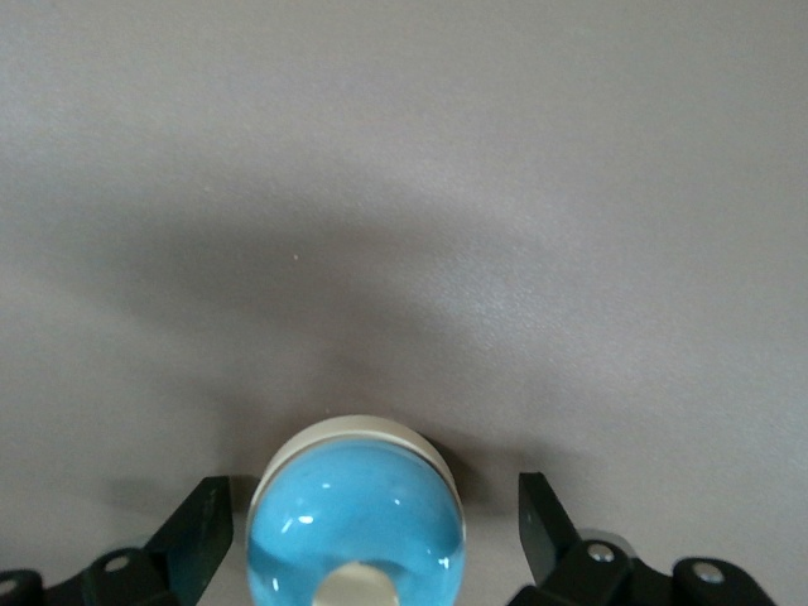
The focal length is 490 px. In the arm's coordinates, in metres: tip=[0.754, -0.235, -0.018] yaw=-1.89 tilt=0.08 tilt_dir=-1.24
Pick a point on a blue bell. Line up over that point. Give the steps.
Blue bell: pixel (355, 528)
Spot straight below the gripper: (374, 482)
Gap right in the image ≈ -0.005 m
Gap up in the image ≈ 0.010 m (measured in the arm's xy plane; from this camera angle, the point appears below the landing spot)
Image right, in the arm's axes = (cos(yaw), sin(yaw)) = (cos(-1.89), sin(-1.89)) = (-0.314, -0.949)
Image up, in the arm's axes = (-sin(yaw), cos(yaw)) = (0.949, -0.314)
Move = gap right × image right + gap up × image up = -0.005 × (-0.314, -0.949) + 0.010 × (0.949, -0.314) = (0.011, 0.002) m
New position = tip + move = (0.754, -0.235) + (0.011, 0.002) = (0.765, -0.233) m
Length of the move = √(0.011² + 0.002²) = 0.011 m
Lined up to begin with (within 0.02 m)? 0.011 < 0.02, so yes
